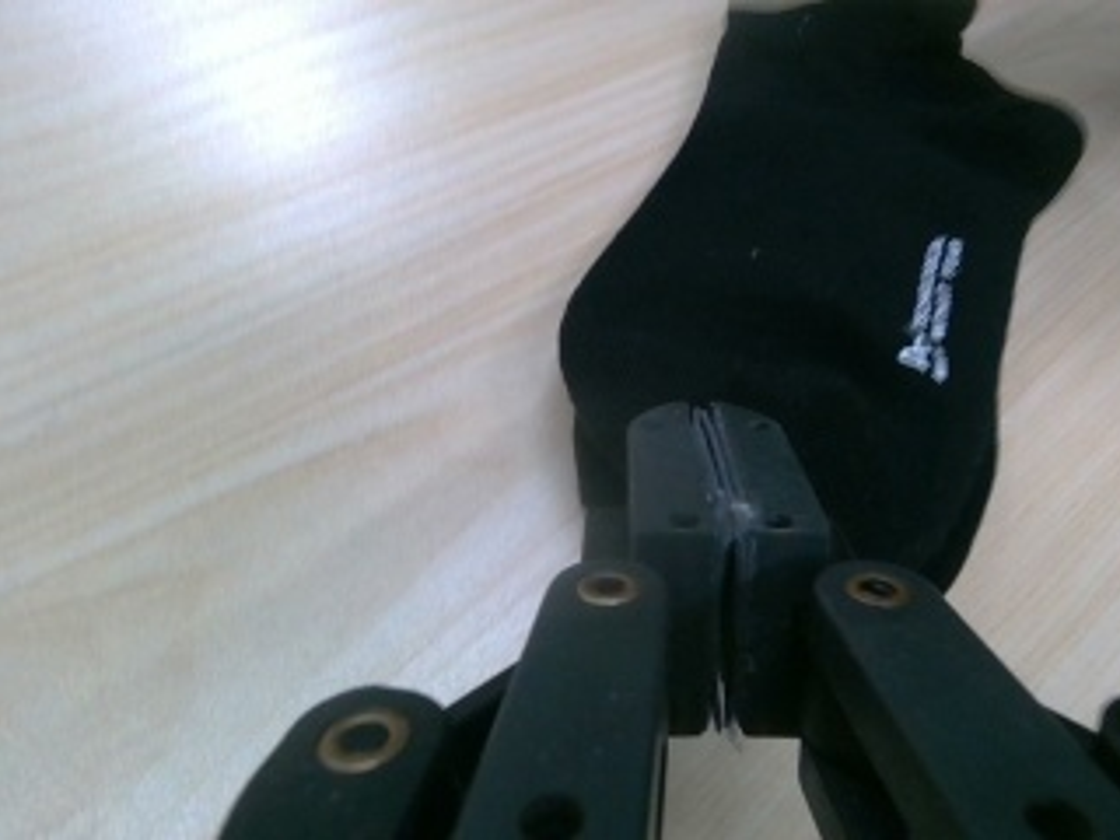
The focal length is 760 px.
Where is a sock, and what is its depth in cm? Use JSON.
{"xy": [792, 292], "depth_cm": 16.3}
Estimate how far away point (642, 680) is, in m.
0.06
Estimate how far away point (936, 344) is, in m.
0.17
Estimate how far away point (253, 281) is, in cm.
15.1
